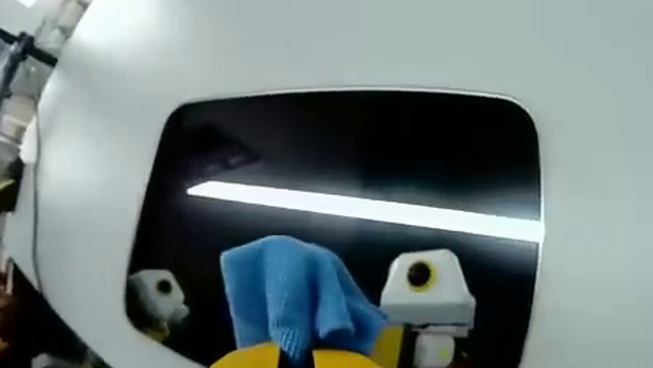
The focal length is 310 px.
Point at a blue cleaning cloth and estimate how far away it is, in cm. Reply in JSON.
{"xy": [296, 298], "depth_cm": 10.7}
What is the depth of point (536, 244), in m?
0.09
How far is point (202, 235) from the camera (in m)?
0.17
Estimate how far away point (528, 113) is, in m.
0.10
